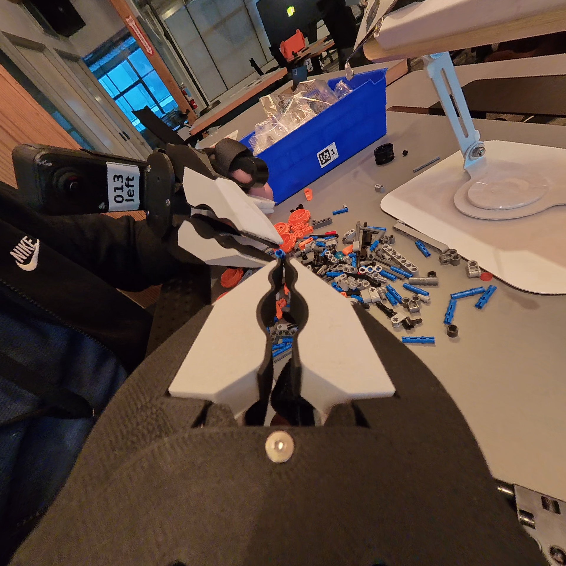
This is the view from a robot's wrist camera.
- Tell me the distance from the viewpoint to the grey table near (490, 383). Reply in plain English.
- Approximately 161 mm.
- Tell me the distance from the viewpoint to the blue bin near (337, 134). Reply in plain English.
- Approximately 439 mm.
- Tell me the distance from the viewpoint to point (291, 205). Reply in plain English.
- Approximately 458 mm.
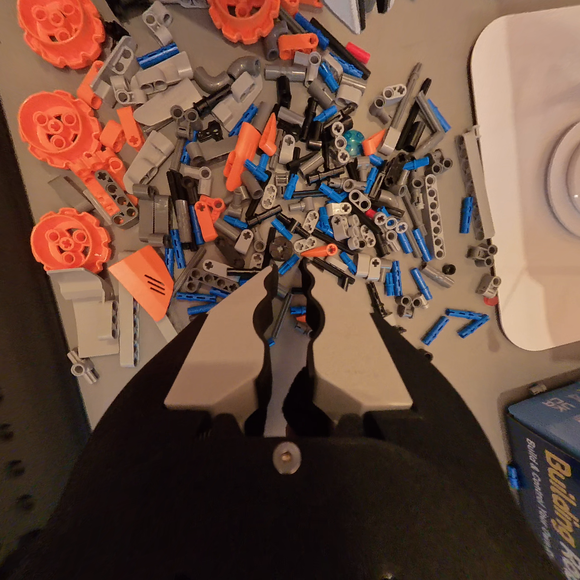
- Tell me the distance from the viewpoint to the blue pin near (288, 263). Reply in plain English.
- Approximately 157 mm.
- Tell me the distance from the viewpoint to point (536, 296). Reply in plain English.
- Approximately 176 mm.
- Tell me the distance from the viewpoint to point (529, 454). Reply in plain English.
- Approximately 168 mm.
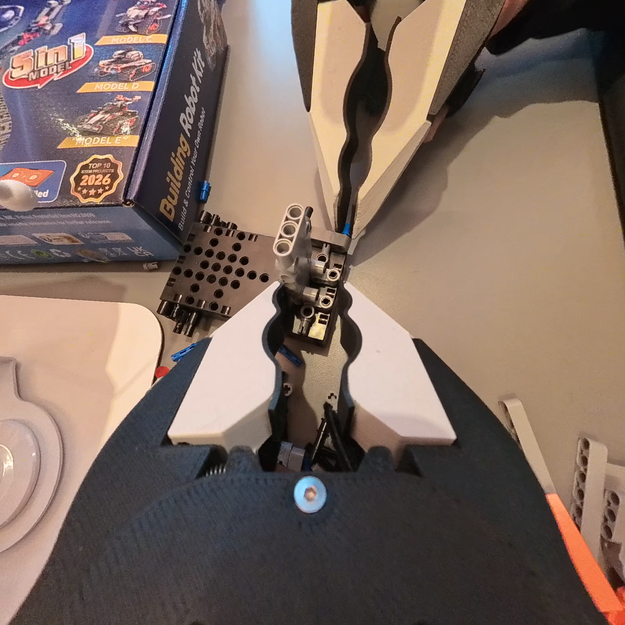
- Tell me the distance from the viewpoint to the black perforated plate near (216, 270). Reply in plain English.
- Approximately 168 mm.
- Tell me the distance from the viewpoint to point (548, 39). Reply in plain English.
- Approximately 211 mm.
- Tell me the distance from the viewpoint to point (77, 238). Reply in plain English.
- Approximately 169 mm.
